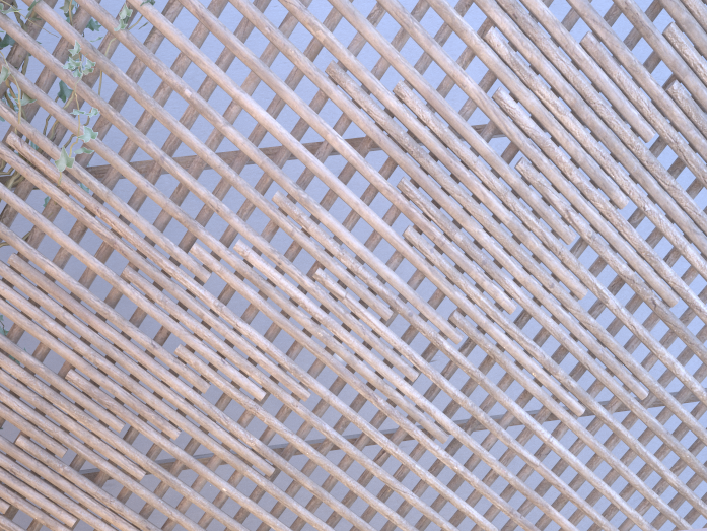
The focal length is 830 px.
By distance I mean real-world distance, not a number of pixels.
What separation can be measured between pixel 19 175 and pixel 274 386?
81 centimetres

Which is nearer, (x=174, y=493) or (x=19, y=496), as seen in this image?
(x=19, y=496)

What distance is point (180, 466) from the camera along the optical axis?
2488 mm

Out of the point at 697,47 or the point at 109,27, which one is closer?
the point at 109,27

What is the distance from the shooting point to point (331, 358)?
2.48 m

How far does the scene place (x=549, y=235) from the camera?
2.55 m

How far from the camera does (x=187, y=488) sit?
7.98 feet

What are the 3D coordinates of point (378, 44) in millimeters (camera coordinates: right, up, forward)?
(65, 498, 2507)

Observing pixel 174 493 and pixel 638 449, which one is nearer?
pixel 638 449

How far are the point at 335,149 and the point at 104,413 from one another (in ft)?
3.05

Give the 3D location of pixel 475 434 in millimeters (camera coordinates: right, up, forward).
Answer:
(538, -685, 3750)

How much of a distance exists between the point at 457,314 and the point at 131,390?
941 millimetres

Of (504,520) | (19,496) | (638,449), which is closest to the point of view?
(19,496)

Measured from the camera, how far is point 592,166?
2.56m

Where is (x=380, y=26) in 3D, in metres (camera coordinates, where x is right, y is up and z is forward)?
(0.10, 0.80, 3.76)

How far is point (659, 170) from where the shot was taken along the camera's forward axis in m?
2.58

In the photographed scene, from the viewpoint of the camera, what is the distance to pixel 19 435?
8.02 feet

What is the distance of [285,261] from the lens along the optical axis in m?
2.47

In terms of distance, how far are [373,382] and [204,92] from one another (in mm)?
827

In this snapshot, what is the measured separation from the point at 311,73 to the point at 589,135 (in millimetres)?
745

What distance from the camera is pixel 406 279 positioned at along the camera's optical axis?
3753 mm

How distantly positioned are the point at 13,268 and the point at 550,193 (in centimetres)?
145

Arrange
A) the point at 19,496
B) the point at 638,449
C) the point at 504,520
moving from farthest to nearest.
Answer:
the point at 504,520 > the point at 638,449 > the point at 19,496
